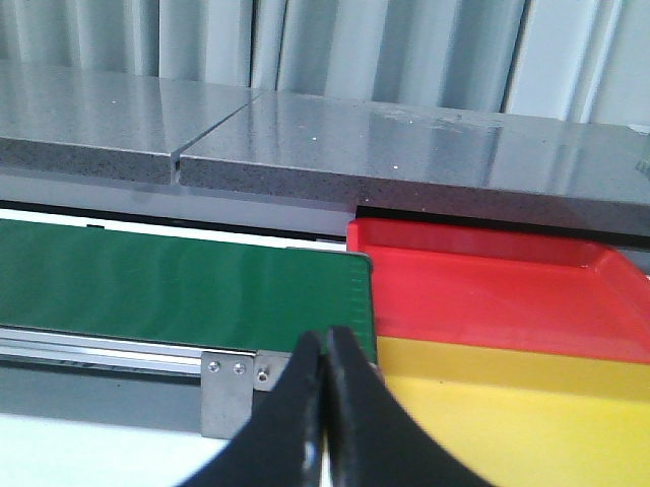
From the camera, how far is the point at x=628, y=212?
About 584 millimeters.
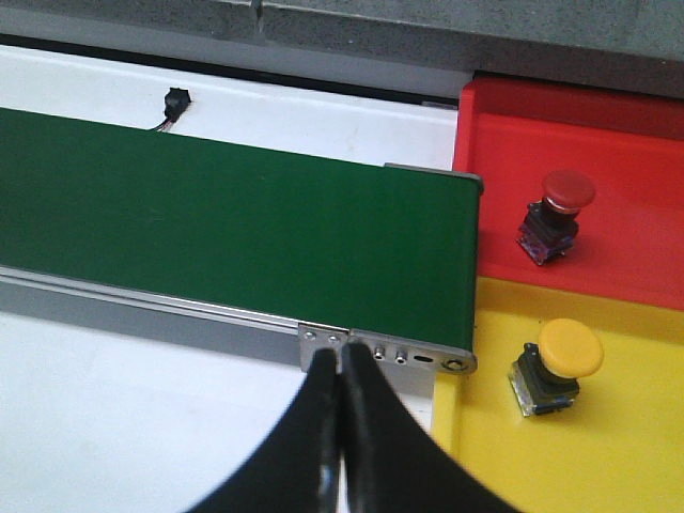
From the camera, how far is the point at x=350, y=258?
About 364 millimeters.
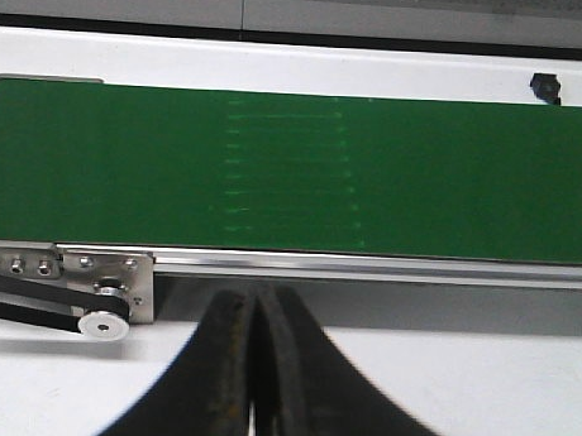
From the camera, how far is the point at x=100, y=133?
About 396 millimeters.
